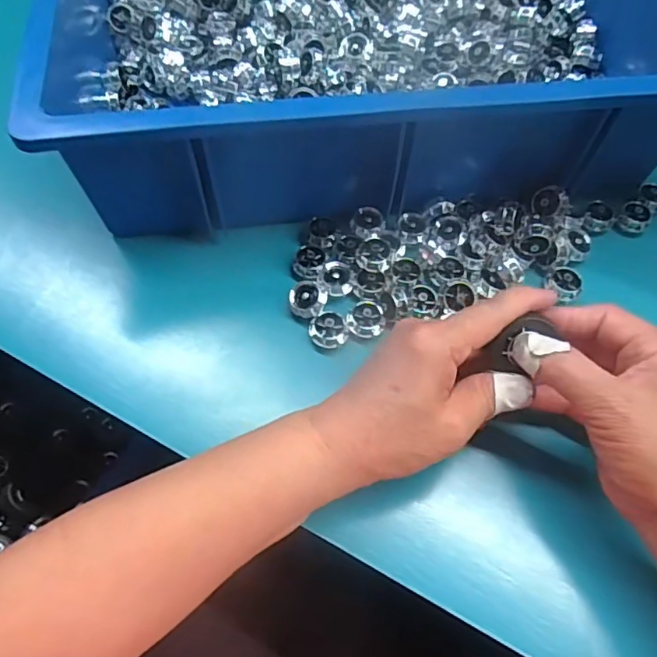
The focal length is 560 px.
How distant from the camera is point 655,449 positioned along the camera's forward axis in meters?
0.247

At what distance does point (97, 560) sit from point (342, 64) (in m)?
0.384

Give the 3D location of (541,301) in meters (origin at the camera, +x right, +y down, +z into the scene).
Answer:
(0.114, -0.014, 0.299)

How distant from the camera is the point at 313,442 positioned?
27.8 cm

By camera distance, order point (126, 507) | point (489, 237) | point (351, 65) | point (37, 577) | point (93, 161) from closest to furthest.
1. point (37, 577)
2. point (126, 507)
3. point (93, 161)
4. point (489, 237)
5. point (351, 65)

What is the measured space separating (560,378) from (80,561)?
236mm

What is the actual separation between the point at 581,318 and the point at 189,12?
41.7cm

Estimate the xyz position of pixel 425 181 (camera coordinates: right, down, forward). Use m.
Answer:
(0.071, -0.107, 0.408)

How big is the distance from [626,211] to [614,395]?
0.702 feet

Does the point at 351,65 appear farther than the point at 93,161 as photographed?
Yes

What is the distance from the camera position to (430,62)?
465 mm

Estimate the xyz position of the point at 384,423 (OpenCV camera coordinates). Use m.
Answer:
(0.027, 0.046, 0.267)

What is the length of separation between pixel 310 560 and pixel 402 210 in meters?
0.288

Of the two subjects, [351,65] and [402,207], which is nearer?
[402,207]

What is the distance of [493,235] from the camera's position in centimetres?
38.5

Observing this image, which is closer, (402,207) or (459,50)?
(402,207)

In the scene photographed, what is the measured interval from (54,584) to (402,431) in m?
0.166

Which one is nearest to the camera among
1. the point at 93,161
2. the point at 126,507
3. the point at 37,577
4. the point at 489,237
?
the point at 37,577

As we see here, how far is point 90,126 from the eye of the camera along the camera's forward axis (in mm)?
306

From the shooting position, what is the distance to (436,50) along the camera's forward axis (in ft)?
1.528

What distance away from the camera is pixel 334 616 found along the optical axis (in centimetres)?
44.4

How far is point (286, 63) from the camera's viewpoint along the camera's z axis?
40.4 cm

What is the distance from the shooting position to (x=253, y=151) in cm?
36.2
